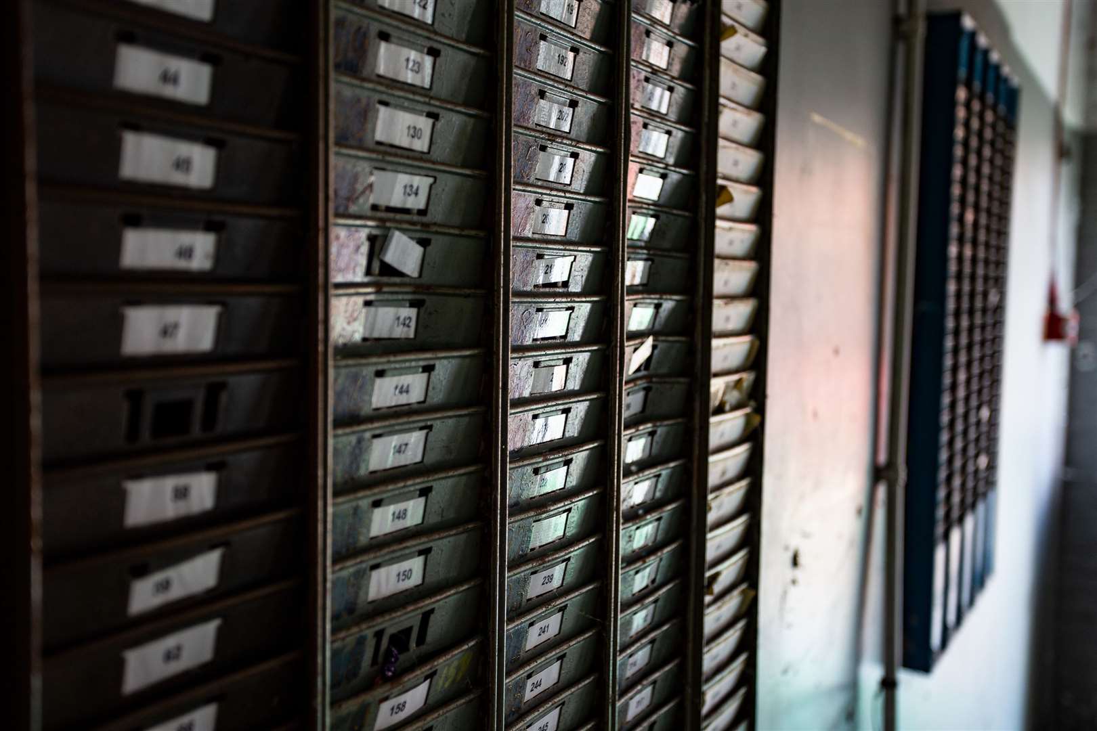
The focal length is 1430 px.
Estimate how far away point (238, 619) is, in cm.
53.8
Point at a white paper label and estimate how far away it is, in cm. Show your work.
Pixel: (169, 329)
Edges: (122, 331), (216, 325)
Size in pixels = √((216 - 122)² + (331 - 325)²) = 94 px
Actual size ≈ 3.3 cm
Depth = focal length · actual size / size in pixels = 1430 · 3.3 / 94 = 50.2 cm
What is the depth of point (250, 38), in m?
0.52
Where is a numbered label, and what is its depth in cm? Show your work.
Pixel: (168, 656)
Edges: (122, 679), (219, 625)
Size in pixels = √((219 - 122)² + (679 - 625)²) = 111 px
Actual size ≈ 4.0 cm
Depth = focal length · actual size / size in pixels = 1430 · 4.0 / 111 = 51.5 cm
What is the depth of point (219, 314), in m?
0.52
